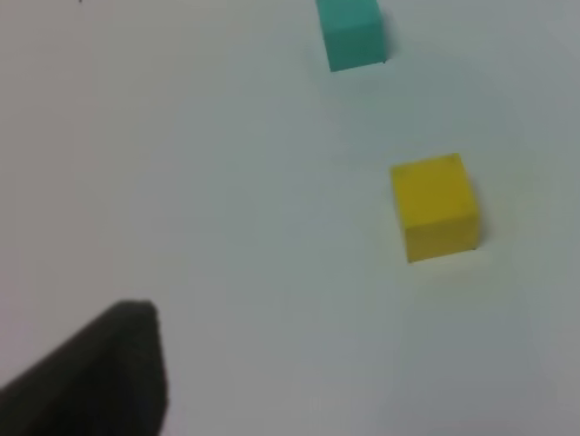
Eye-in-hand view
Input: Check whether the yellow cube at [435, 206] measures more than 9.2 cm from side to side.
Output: no
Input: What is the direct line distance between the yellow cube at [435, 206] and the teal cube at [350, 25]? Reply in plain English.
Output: I get 14.9 cm.
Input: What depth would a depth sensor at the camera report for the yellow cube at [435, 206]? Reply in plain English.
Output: The depth is 37.2 cm.
